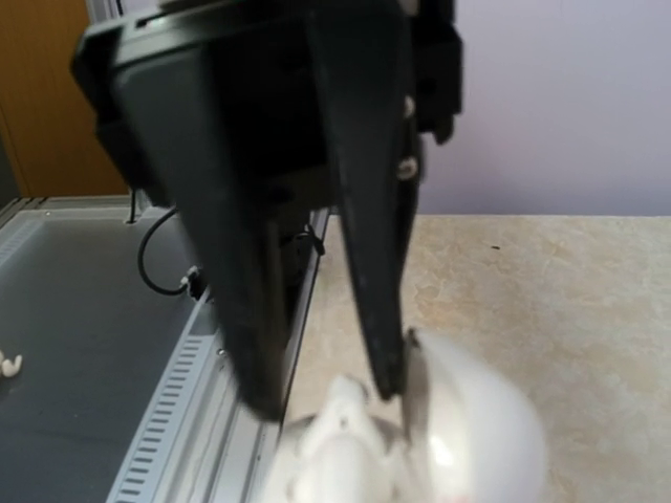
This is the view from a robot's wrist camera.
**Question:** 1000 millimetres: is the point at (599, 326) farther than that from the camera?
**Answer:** No.

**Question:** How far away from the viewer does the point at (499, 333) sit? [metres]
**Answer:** 0.534 metres.

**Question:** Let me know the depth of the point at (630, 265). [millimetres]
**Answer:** 615 millimetres.

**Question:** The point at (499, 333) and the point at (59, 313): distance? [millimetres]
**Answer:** 507 millimetres.

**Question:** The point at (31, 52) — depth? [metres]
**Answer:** 0.864 metres.

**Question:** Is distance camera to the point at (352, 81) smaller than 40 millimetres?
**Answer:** No.

